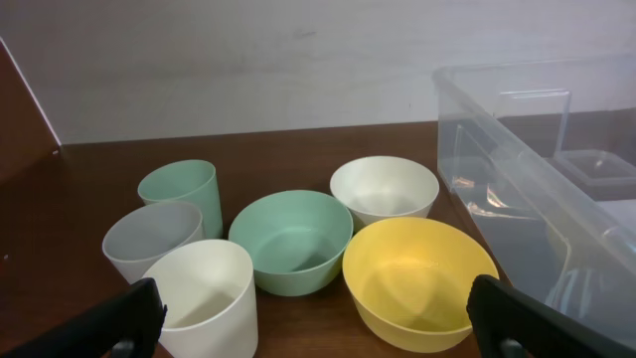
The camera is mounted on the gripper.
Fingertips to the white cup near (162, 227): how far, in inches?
The gap is 9.8 in.

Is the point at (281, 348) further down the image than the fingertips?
Yes.

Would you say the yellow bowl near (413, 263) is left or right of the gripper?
Right, that's it.

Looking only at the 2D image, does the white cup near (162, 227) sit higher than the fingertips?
Yes.

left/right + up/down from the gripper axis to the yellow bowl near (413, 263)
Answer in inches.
Move the gripper 3.6 in right and 5.5 in down.

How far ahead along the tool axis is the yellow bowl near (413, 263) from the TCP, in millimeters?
176 mm.

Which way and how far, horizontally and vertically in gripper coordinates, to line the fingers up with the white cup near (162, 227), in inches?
To line the gripper up with the white cup near (162, 227) in its own frame, it should move 5.7 in left and 3.9 in down.

